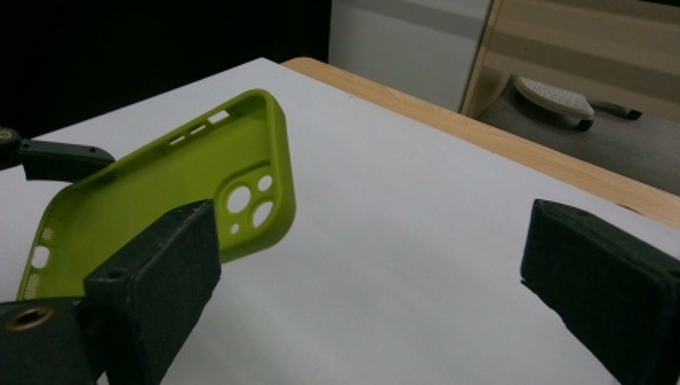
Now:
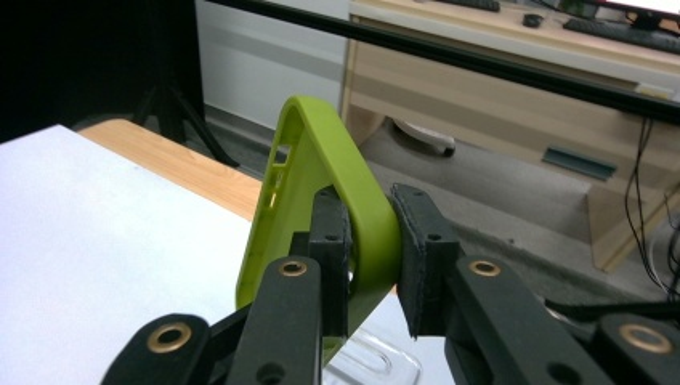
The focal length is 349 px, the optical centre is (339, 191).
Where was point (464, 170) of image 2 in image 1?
[604, 146]
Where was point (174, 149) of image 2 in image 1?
[369, 85]
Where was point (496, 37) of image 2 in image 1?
out of view
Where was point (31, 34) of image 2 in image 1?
out of view
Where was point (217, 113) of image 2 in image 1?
hidden
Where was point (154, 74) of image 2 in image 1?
[285, 34]
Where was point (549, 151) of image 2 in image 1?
out of view
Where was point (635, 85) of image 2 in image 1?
out of view
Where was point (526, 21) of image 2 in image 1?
out of view
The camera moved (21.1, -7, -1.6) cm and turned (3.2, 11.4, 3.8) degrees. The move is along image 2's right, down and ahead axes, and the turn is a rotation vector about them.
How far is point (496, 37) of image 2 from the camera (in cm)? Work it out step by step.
Match in image 1: out of view, so can't triangulate
Depth ≈ 107.5 cm
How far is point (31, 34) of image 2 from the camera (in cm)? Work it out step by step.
Match in image 1: out of view, so can't triangulate
Depth ≈ 112.4 cm
